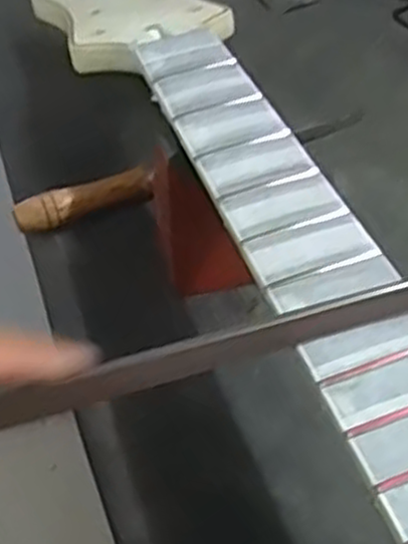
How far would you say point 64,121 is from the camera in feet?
1.701

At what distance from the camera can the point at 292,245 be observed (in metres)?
0.306

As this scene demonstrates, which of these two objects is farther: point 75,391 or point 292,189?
point 292,189

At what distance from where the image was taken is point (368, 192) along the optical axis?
487 mm

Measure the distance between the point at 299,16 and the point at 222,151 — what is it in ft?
1.028

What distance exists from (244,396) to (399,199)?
179 mm

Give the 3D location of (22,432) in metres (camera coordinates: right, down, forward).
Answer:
(-0.276, 0.243, 1.141)

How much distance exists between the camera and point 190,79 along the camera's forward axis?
0.390 meters

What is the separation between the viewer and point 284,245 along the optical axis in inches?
12.05

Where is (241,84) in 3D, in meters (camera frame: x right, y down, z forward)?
(0.018, -0.088, 0.385)

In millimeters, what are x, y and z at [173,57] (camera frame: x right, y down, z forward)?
(-15, -106, 404)

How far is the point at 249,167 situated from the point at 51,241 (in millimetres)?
168

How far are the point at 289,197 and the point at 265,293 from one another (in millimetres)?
54

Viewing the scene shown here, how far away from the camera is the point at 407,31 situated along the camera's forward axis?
23.68 inches

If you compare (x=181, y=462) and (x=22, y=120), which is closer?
(x=181, y=462)

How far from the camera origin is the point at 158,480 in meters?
0.360

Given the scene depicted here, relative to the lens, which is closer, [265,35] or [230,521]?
[230,521]

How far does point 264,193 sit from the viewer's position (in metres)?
0.329

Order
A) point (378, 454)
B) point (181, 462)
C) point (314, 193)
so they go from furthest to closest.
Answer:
point (181, 462) → point (314, 193) → point (378, 454)

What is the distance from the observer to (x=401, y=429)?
0.796ft

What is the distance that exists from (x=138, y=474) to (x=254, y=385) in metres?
0.073

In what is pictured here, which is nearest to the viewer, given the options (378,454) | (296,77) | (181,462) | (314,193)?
(378,454)

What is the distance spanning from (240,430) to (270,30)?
1.165 ft
